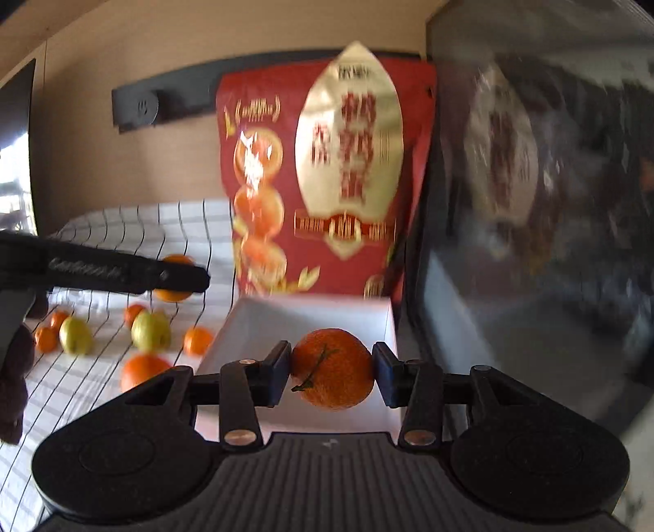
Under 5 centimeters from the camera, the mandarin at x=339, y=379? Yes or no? no
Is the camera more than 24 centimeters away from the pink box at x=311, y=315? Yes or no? yes
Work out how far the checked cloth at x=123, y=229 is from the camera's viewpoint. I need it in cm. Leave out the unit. 48.2
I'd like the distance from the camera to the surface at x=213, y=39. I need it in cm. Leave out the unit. 32.4
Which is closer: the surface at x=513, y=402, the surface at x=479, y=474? surface at x=479, y=474
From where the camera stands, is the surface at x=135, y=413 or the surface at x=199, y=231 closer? surface at x=135, y=413
